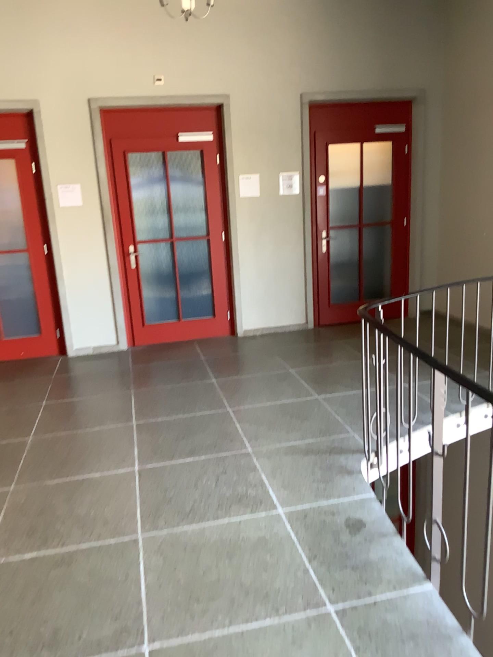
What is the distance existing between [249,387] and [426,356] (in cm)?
224

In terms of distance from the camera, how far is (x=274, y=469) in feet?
10.1

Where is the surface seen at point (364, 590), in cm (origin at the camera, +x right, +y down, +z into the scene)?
(47, 106, 214)

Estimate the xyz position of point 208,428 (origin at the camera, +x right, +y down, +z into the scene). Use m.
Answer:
(-0.25, 0.72, 3.66)

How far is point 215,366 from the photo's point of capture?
4.87 meters

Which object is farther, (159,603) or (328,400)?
(328,400)

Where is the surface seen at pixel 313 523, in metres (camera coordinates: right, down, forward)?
(0.32, 0.96, 2.58)

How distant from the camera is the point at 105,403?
13.8 feet

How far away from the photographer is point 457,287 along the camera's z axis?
11.2 ft

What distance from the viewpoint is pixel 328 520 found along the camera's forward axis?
2.59 meters

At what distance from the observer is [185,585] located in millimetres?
2215

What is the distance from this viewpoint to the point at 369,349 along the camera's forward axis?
9.31ft

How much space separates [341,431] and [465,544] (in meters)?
1.62

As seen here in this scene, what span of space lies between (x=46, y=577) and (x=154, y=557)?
45 centimetres

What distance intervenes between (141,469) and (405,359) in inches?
66.4

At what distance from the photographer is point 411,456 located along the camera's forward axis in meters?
2.34

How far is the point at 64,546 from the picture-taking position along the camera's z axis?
8.20ft

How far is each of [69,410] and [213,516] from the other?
185cm

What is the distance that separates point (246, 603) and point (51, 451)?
6.03 feet
